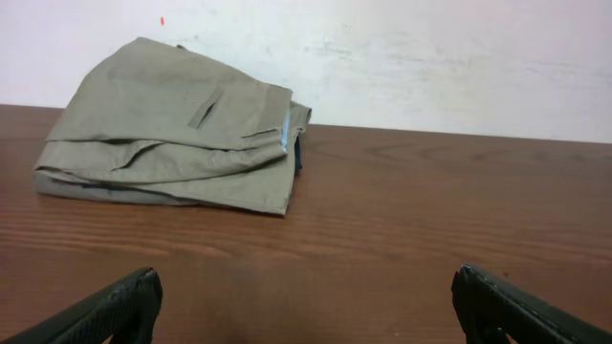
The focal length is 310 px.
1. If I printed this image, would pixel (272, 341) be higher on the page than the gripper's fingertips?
No.
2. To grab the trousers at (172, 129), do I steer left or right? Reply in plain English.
For alignment with the trousers at (172, 129), the direction of travel is left.
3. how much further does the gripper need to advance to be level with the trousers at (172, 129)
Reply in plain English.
For the fingertips to be even with the trousers at (172, 129), the arm must advance 0.271 m.
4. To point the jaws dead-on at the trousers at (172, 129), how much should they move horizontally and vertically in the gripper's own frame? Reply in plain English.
To center the trousers at (172, 129) on the tool axis, the gripper moves 0.157 m left and 0.040 m down.
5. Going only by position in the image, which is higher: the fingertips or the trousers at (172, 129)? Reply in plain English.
The trousers at (172, 129) is higher in the image.
